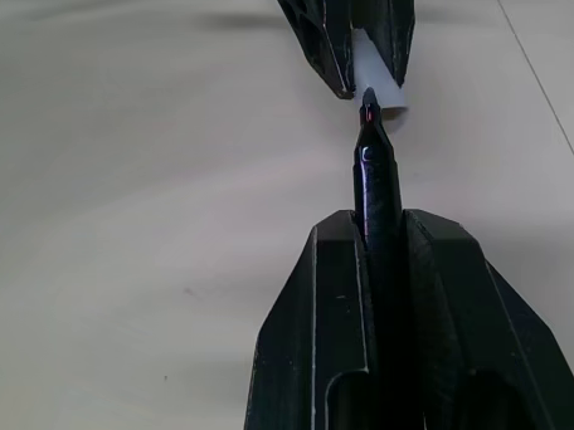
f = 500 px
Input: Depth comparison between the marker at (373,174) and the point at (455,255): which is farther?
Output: marker at (373,174)
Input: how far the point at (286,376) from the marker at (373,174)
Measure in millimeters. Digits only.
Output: 48
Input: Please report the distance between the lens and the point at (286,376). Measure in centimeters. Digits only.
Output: 6.1
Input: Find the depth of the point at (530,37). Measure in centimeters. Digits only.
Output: 30.6
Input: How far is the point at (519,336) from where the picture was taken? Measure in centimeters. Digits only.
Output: 6.2
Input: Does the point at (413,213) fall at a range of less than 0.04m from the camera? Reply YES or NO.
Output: NO
